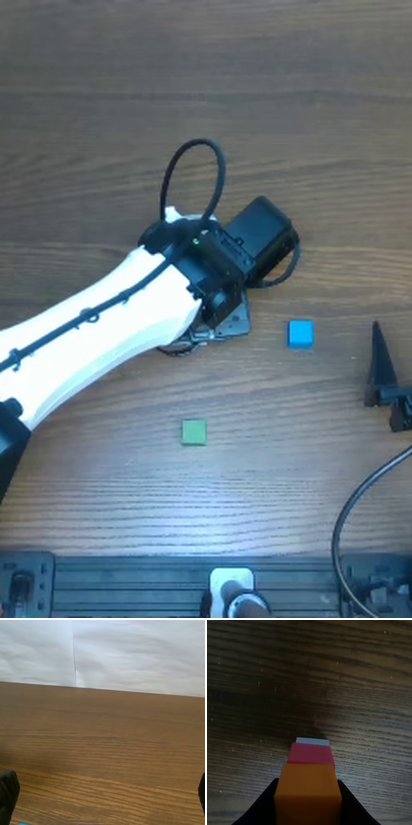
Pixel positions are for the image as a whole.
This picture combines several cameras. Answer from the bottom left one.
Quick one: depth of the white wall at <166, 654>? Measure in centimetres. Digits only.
55.3
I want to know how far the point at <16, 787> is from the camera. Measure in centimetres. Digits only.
9.8
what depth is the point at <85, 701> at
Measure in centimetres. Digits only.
57.6
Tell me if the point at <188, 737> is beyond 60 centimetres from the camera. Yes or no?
no
